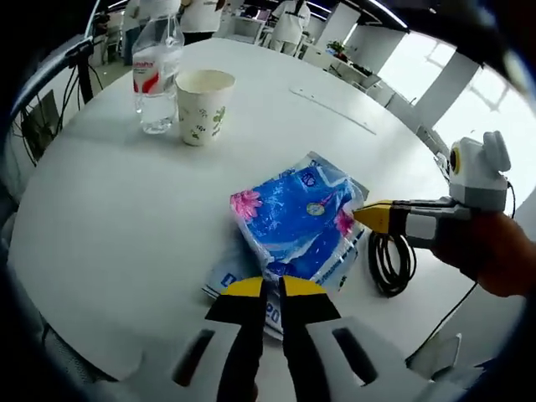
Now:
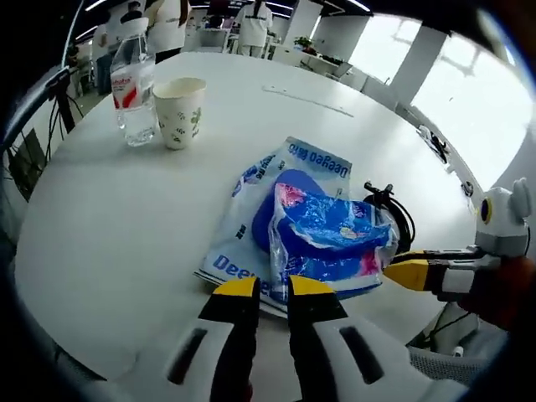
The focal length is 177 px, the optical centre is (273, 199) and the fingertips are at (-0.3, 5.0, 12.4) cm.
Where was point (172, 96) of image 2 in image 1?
[195, 91]
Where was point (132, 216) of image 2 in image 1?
[140, 212]
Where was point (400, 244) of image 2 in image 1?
[399, 281]
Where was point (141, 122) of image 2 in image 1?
[159, 110]
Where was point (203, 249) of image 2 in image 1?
[209, 260]
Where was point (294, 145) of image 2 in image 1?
[315, 161]
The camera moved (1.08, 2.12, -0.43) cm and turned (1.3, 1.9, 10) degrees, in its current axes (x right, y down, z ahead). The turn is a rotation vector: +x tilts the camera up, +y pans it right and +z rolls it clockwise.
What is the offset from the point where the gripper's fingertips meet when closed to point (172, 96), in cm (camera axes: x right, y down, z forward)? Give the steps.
Match in image 1: (195, 91)
Lens distortion: too large to triangulate
Depth by eye ~ 17.1 cm
Right of the camera ~ -13.0 cm
Down from the camera ~ -13.2 cm
From the fingertips = (right, down, depth) - fingertips = (-13.0, -13.2, 17.1) - (-0.3, 5.0, 12.4) = (-12.7, -18.2, 4.7) cm
Between the fingers? no
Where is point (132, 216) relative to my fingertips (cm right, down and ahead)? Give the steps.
Match in image 1: (140, 212)
Lens distortion: too large to triangulate
Depth by eye ~ 13.6 cm
Right of the camera ~ -14.2 cm
Down from the camera ~ 1.7 cm
From the fingertips = (right, down, depth) - fingertips = (-14.2, 1.7, 13.6) - (-0.3, 5.0, 12.4) = (-13.9, -3.3, 1.2) cm
Between the fingers? no
